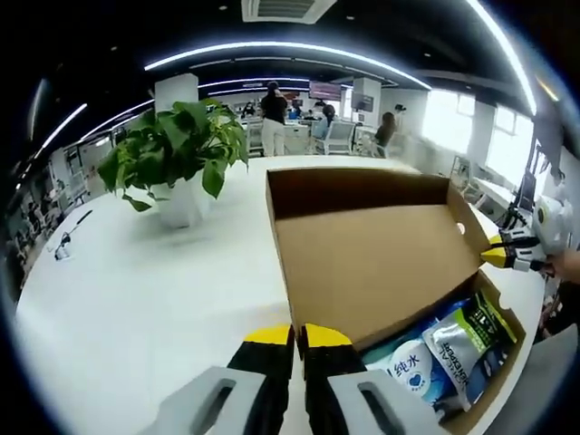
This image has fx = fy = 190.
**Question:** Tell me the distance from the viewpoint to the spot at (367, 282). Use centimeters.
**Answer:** 16.5

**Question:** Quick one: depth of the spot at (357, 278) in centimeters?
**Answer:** 16.6

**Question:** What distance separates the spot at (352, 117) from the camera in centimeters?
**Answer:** 296.4

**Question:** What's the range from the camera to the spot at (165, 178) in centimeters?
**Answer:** 28.4

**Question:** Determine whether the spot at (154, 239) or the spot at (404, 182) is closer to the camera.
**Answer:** spot at (404, 182)

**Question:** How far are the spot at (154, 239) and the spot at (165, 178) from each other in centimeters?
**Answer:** 16.9

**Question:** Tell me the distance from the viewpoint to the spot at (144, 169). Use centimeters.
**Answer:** 23.9

